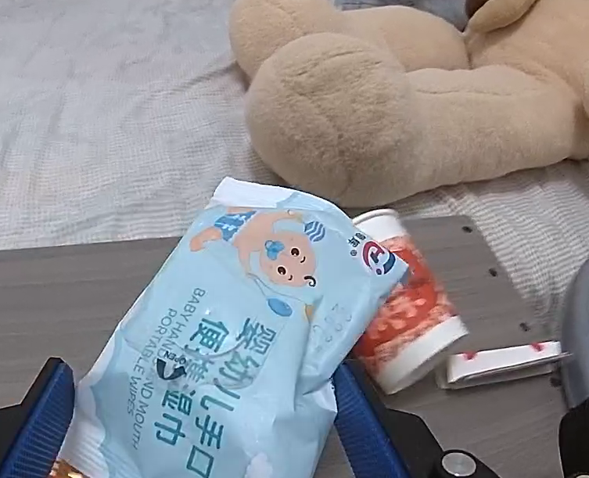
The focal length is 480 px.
Which has the lower depth value, pixel (239, 116) or the flat white box at pixel (501, 363)? flat white box at pixel (501, 363)
Let me know the depth of the red-and-white paper cup at pixel (407, 339). Report lengths in centimeters. 23
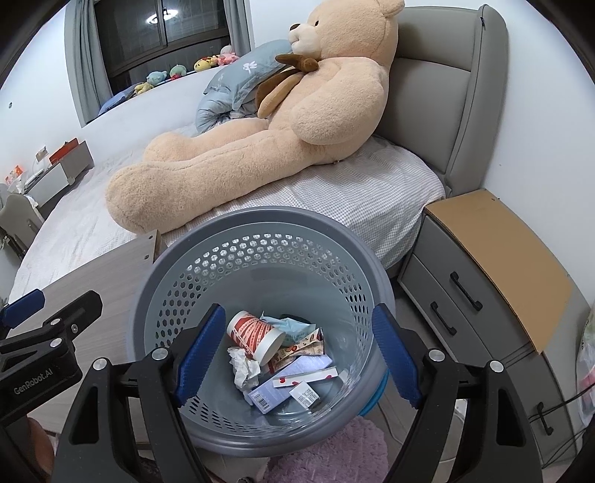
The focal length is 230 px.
Which has the lower depth value, the purple box at pixel (270, 394) or pixel (214, 342)? pixel (214, 342)
Let me know the depth of the grey perforated trash basket at pixel (260, 238). Report lengths in centimeters. 30
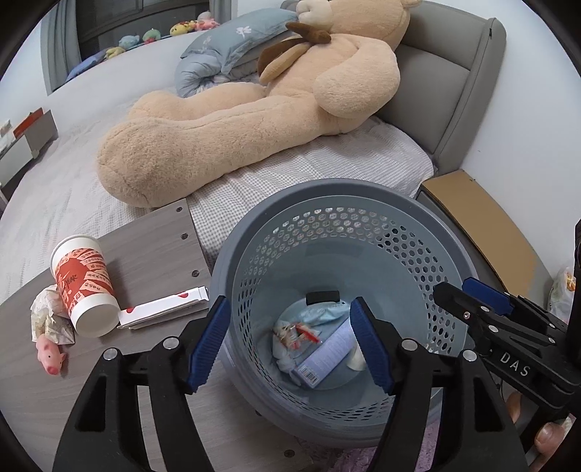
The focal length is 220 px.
Which has the lower depth value, the huge teddy bear at pixel (254, 109) or pixel (189, 401)? pixel (189, 401)
Let me know the depth of the padded headboard at pixel (447, 84). Report lengths in centimeters. 44
